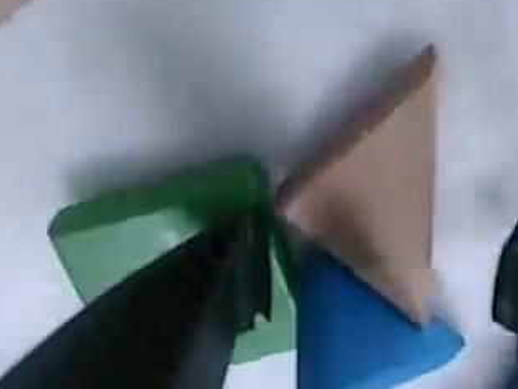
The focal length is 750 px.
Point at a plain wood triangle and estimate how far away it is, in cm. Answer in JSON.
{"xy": [388, 184], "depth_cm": 11.4}
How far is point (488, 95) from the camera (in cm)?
11.6
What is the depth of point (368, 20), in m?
0.11
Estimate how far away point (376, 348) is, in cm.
11.8
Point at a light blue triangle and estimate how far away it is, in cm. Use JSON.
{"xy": [355, 339], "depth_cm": 11.8}
